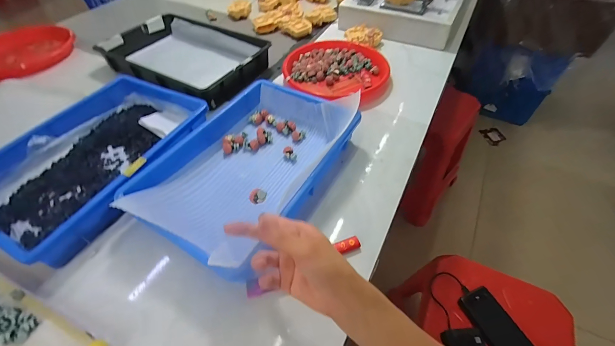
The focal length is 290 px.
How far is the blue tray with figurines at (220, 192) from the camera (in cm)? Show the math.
Edge pixels: (337, 102), (191, 256)
Real size ≈ 37.0 cm
Size in the image = √((337 - 191)² + (256 - 102)²) = 212 px
Distance from the camera = focal length · real size / size in the image = 290 · 37.0 / 212 = 50.6 cm
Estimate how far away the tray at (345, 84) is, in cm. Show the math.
Edge pixels: (288, 55), (390, 85)
Real size ≈ 26.8 cm
Size in the image = √((390 - 288)² + (85 - 55)²) = 106 px
Distance from the camera = focal length · real size / size in the image = 290 · 26.8 / 106 = 73.3 cm
